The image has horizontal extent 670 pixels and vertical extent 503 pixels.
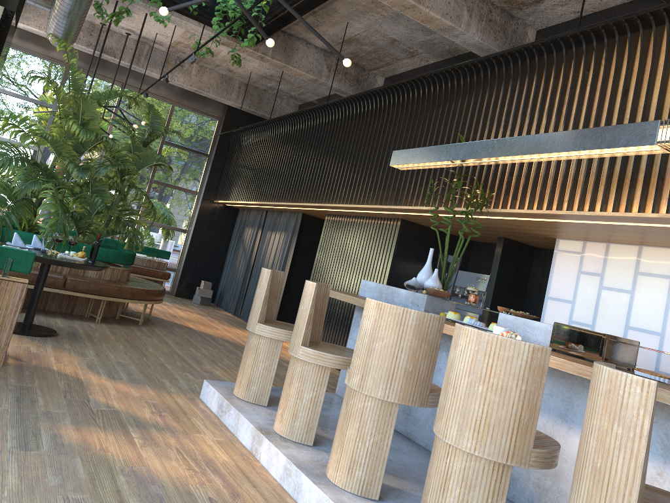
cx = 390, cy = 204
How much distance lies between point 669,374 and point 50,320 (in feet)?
20.1

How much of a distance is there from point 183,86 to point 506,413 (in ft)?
33.9

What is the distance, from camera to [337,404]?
486cm

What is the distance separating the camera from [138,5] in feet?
24.8

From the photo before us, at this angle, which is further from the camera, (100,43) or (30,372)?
(100,43)

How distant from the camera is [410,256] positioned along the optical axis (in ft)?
23.8

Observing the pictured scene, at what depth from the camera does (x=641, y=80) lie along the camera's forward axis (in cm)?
423

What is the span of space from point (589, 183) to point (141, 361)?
4269 mm

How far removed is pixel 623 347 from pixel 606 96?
215cm

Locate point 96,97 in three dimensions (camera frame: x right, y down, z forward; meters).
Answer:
(-4.17, -1.53, 8.24)

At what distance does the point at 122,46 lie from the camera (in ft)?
34.2

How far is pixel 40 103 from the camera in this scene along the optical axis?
1045 centimetres

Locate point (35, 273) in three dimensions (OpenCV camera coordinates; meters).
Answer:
(-3.87, 0.75, 6.35)

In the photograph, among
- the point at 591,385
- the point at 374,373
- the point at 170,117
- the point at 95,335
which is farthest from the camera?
the point at 170,117

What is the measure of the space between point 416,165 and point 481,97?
1.02 m

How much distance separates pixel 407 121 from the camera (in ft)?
21.8

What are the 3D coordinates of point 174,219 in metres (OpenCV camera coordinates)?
(-4.39, 0.30, 11.80)

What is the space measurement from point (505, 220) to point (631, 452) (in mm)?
3686

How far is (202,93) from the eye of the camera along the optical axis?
11.3 metres

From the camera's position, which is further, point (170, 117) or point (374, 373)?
point (170, 117)

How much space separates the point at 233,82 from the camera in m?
11.5

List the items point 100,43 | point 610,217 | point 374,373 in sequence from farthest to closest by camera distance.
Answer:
point 100,43 > point 610,217 > point 374,373

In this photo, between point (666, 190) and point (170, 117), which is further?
point (170, 117)
